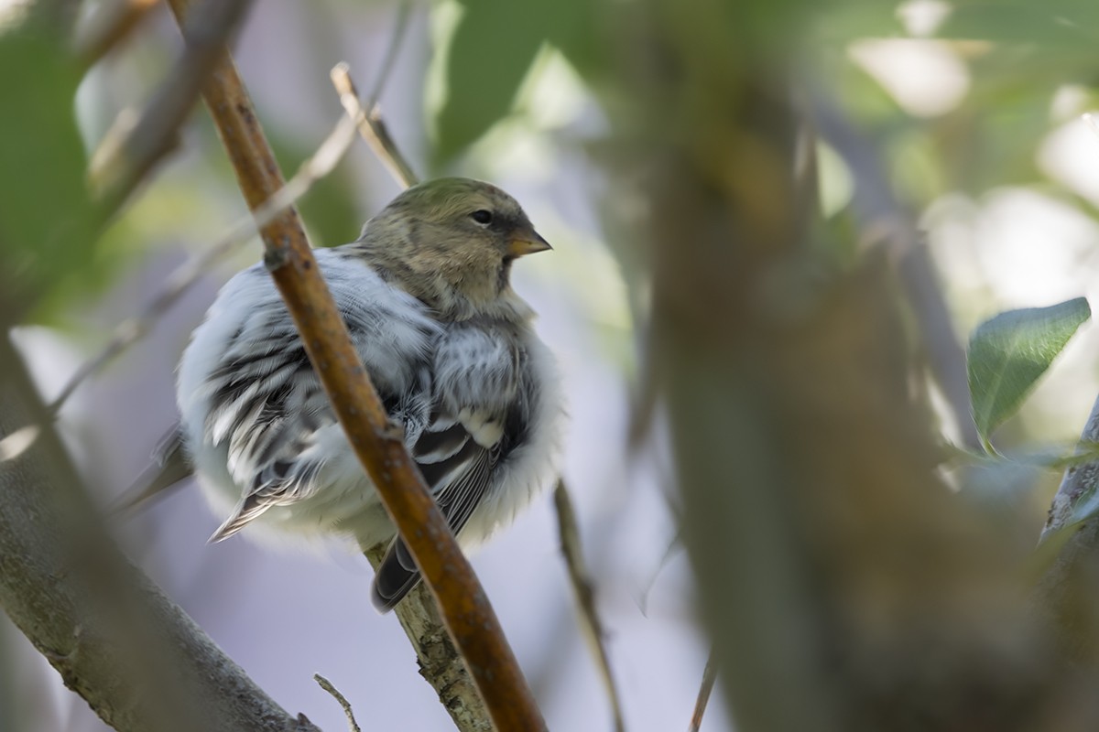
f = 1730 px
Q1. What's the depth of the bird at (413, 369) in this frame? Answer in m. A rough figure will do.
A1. Close to 0.35 meters.

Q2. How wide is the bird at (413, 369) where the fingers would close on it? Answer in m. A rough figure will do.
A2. I'd put it at 0.07 meters.

